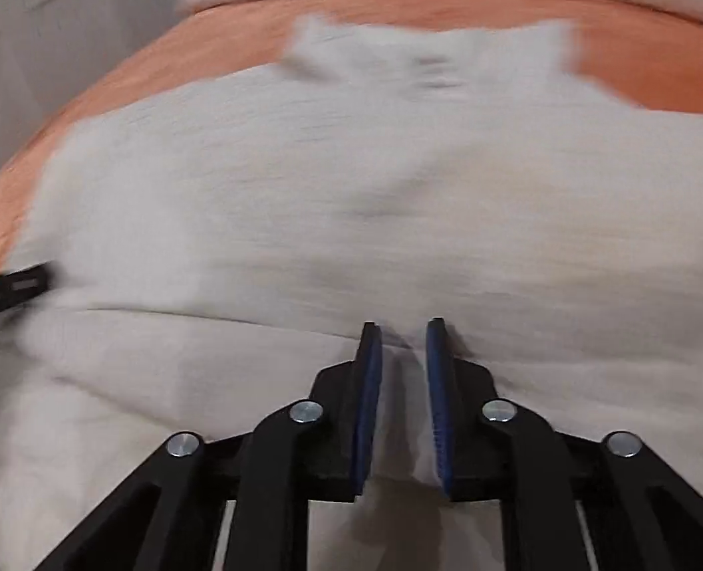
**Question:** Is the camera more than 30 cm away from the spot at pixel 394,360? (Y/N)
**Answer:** N.

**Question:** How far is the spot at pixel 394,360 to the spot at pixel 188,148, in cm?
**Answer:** About 18.7 cm.

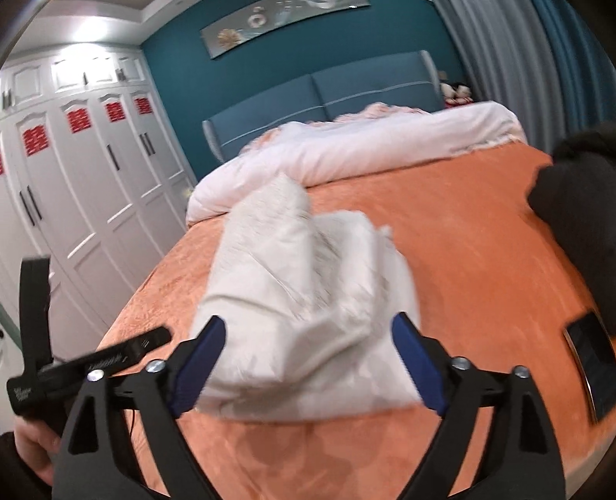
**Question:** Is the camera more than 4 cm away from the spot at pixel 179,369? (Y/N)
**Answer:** Y.

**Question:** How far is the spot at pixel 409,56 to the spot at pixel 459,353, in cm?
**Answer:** About 197.7 cm.

